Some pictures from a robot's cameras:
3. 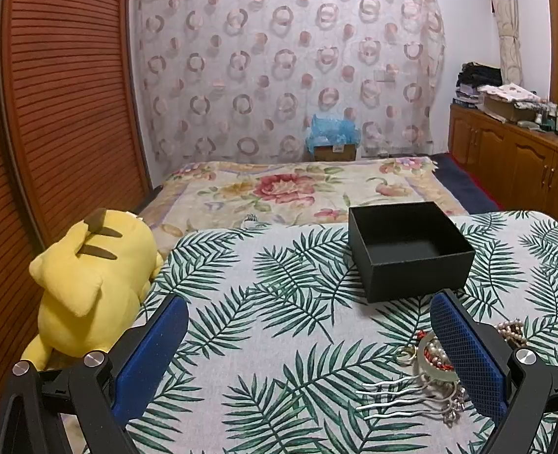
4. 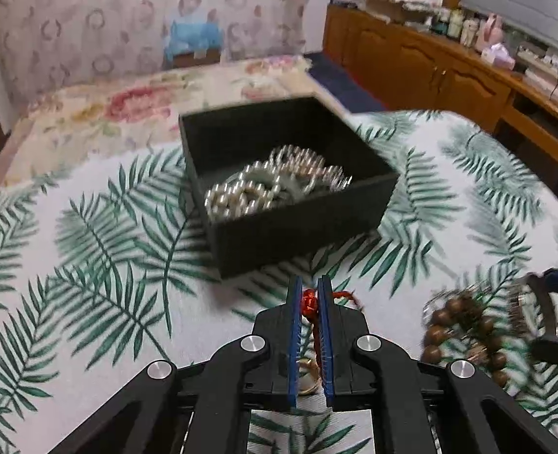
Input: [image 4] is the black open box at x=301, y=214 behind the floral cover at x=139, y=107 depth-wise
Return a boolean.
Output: false
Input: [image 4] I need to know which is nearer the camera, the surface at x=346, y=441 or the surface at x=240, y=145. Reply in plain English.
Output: The surface at x=346, y=441 is closest.
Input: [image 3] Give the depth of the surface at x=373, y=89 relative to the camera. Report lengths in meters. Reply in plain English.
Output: Looks like 1.96 m.
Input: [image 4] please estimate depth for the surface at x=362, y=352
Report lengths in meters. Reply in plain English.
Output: Around 0.08 m.
